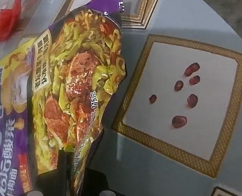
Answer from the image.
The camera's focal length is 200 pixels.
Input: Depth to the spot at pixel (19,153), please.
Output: around 10.7 cm
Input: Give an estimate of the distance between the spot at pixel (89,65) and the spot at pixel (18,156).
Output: around 7.1 cm
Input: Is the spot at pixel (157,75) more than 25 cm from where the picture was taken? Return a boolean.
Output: false
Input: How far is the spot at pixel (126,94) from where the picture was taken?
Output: around 11.8 cm
